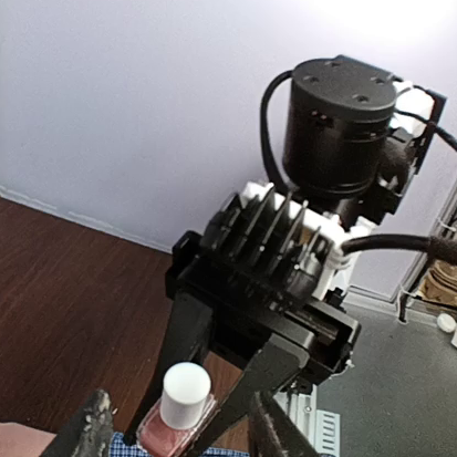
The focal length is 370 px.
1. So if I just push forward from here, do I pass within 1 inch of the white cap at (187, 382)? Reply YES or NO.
YES
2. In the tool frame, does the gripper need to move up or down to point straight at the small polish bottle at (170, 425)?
To aim directly at the small polish bottle at (170, 425), the end effector must shift, in its own frame, down.
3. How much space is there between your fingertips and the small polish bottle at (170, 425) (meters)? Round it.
Around 0.05 meters to the small polish bottle at (170, 425).
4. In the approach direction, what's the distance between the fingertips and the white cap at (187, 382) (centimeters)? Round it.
Something like 2 centimeters.
